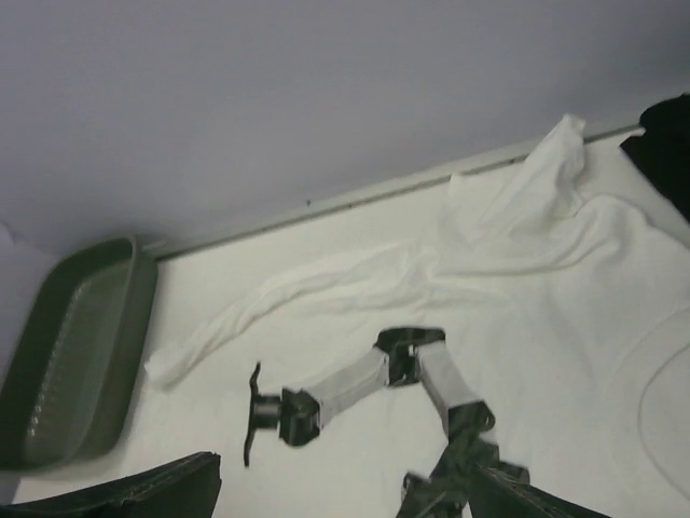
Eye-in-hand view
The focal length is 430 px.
**Say the depth of the shirt at pixel (518, 270). I need it in cm. Round it. Digits only.**
39

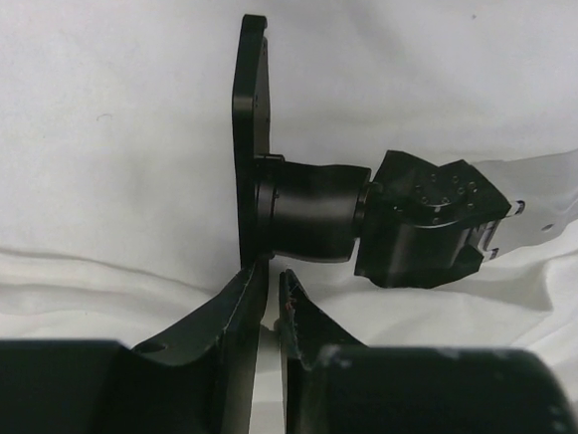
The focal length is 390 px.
**Say the depth of point (344, 15). I need it in cm. Round it. Digits only.**
11

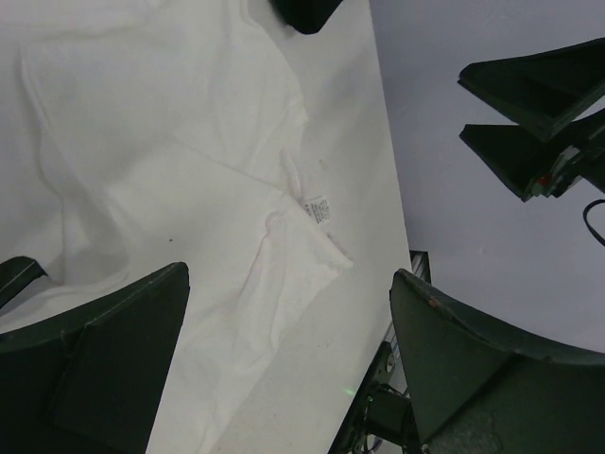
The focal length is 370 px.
**Say the depth of the small sewn label at pixel (319, 208). I need it in cm. Round it. Digits only.**
33

